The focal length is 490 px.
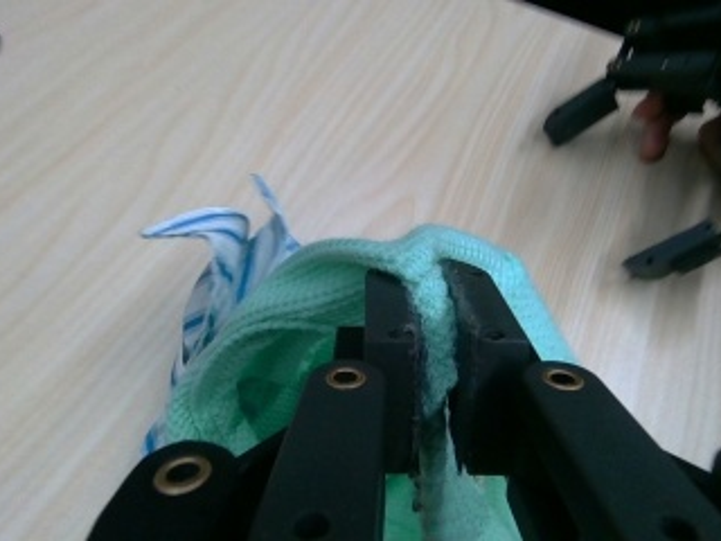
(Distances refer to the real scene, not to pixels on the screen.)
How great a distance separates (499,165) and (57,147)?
23.4cm

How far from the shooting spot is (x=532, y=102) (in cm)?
30.0

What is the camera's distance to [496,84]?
306mm

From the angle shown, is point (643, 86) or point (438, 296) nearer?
point (438, 296)

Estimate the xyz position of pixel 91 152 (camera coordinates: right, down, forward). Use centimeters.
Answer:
(-13.8, -6.1, 25.6)

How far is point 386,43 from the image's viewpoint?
0.32 meters

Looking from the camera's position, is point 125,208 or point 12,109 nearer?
point 125,208

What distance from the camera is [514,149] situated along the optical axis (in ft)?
0.91

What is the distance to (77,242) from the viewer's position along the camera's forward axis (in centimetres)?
22.8

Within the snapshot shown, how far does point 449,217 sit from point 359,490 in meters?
0.21

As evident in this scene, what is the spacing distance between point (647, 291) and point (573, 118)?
10.1 cm

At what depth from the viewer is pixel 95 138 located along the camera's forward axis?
26.1 cm

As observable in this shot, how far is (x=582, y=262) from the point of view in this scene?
24.0 cm

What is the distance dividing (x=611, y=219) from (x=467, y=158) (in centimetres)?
8.4

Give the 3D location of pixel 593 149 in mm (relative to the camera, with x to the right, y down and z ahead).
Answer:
(138, -71, 282)

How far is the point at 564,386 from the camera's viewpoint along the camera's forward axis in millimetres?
68

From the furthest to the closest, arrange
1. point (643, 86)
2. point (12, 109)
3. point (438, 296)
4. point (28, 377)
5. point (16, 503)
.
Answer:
1. point (12, 109)
2. point (643, 86)
3. point (28, 377)
4. point (16, 503)
5. point (438, 296)
